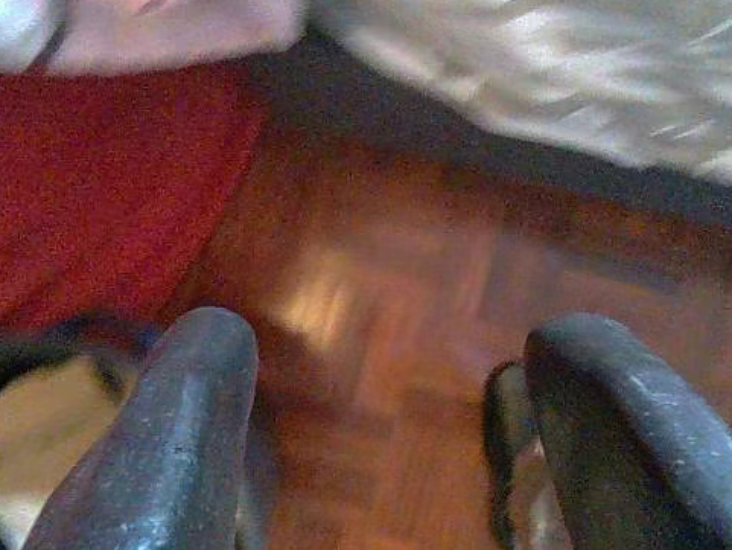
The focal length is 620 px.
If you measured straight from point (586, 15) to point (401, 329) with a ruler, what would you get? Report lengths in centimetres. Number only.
38.3
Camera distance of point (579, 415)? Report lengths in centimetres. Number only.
8.4
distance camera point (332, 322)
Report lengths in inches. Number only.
25.7
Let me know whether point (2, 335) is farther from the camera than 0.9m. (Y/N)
N
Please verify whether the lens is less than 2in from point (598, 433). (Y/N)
N
